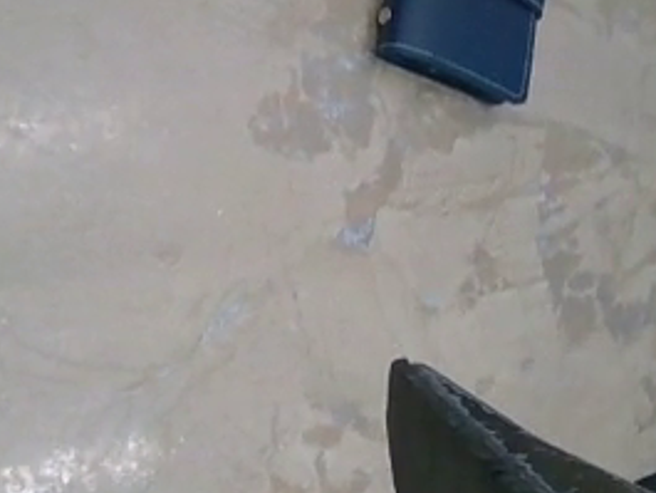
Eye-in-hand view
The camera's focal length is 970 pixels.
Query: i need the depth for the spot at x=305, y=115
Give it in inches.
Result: The camera is 14.4 inches from the spot at x=305, y=115.
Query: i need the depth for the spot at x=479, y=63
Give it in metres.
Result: Maybe 0.397 metres.
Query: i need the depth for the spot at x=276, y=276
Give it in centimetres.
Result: 35.6 centimetres from the camera.
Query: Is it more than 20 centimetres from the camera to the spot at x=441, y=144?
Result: yes
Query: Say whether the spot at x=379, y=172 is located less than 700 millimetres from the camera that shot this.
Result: yes
